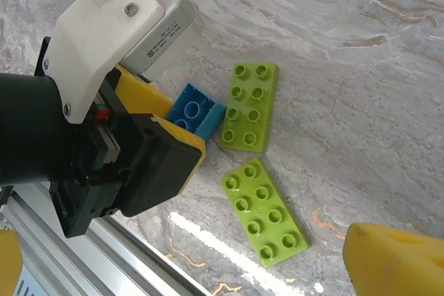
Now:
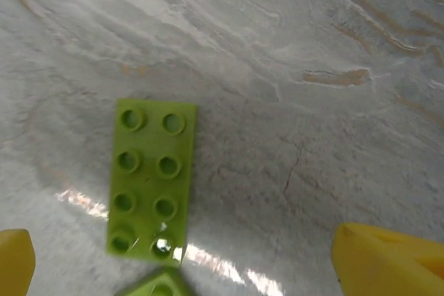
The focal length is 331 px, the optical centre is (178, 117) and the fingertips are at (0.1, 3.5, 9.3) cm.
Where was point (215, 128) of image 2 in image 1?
[289, 78]
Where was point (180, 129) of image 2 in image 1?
[265, 73]
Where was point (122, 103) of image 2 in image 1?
[236, 64]
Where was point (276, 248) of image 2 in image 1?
[326, 147]
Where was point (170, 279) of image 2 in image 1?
[257, 160]
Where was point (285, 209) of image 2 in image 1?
[332, 122]
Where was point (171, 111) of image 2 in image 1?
[261, 65]
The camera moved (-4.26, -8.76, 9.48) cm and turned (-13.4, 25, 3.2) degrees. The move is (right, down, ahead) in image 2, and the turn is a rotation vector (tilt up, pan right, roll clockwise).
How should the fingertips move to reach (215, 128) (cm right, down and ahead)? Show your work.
Same point in image 1: (289, 78)
Lens distortion: small
Corrected for the turn = (289, 78) rotated by (13.4, -25, -3.2) degrees = (137, -4)
Parallax in y = -4 - 128 = -132 px
Pixels from centre = -4 - 117 = -121 px
Depth = (focal length * move down - pixels from centre * move ahead) / parallax = (331 * (-8.76) - (-121) * 9.48) / (-132) = (-2899.56 - (-1147.08)) / (-132) = -1752.48 / (-132) = 13.3 cm
Right of the camera = (x - centre x) * depth / focal length = (215 - 178) * 13.3 / 331 = 1.5 cm
Down from the camera = (y - centre y) * depth / focal length = (128 - 117) * 13.3 / 331 = 0.4 cm
From the fingertips = (right, down, depth) - fingertips = (1.5, 0.4, 13.3) - (0.1, 3.5, 9.3) = (1.4, -3.1, 4.0) cm
Between the fingers? no
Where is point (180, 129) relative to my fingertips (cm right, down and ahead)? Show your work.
Same point in image 1: (265, 73)
Lens distortion: small
Corrected for the turn = (265, 73) rotated by (13.4, -25, -3.2) degrees = (113, -11)
Parallax in y = -11 - 129 = -140 px
Pixels from centre = -11 - 117 = -128 px
Depth = (focal length * move down - pixels from centre * move ahead) / parallax = (331 * (-8.76) - (-128) * 9.48) / (-140) = (-2899.56 - (-1213.44)) / (-140) = -1686.12 / (-140) = 12.0 cm
Right of the camera = (x - centre x) * depth / focal length = (180 - 178) * 12.0 / 331 = 0.1 cm
Down from the camera = (y - centre y) * depth / focal length = (129 - 117) * 12.0 / 331 = 0.4 cm
From the fingertips = (right, down, depth) - fingertips = (0.1, 0.4, 12.0) - (0.1, 3.5, 9.3) = (0.0, -3.1, 2.7) cm
Between the fingers? no
